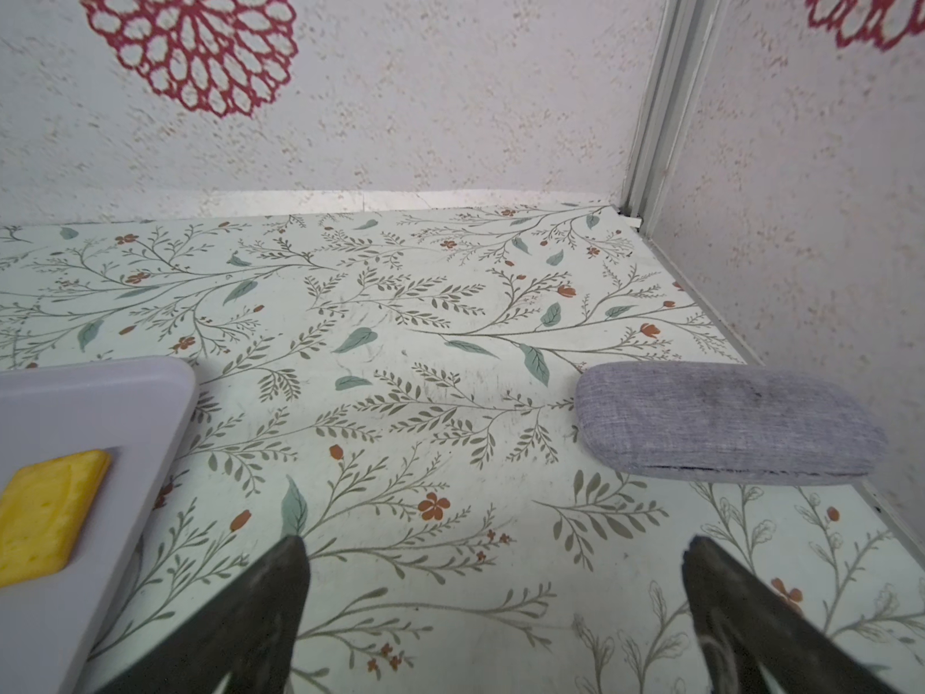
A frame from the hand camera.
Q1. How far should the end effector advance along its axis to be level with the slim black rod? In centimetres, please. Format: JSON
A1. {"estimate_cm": null}

Q2. Does the direction the gripper faces take it within 5 centimetres of the grey fabric case located at (729, 421)? Format: JSON
A2. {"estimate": false}

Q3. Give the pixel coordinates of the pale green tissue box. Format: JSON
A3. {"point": null}

